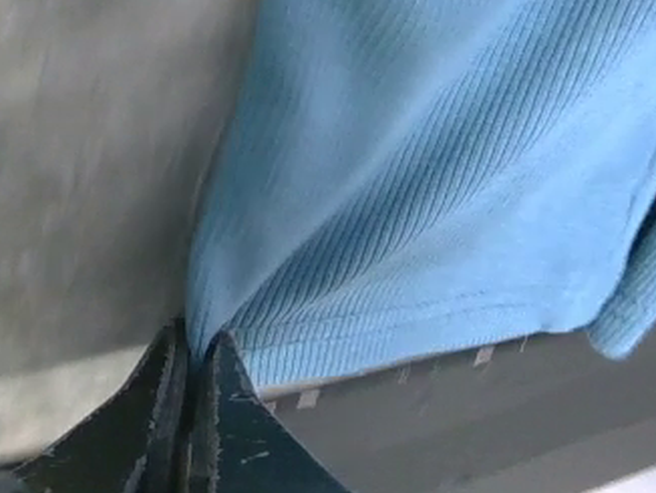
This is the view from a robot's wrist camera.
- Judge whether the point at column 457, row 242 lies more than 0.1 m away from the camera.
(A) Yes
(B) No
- (A)
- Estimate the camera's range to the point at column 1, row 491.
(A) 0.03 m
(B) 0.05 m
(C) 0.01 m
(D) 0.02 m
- (A)
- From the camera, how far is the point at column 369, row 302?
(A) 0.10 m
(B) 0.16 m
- (B)
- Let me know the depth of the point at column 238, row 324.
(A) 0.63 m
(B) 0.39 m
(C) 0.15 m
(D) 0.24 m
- (C)
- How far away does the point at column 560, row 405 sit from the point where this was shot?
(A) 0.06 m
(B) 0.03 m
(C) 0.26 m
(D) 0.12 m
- (C)
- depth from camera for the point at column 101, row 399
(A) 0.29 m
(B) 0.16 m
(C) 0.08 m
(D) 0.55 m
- (B)
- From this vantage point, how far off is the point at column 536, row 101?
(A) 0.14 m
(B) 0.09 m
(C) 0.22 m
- (A)
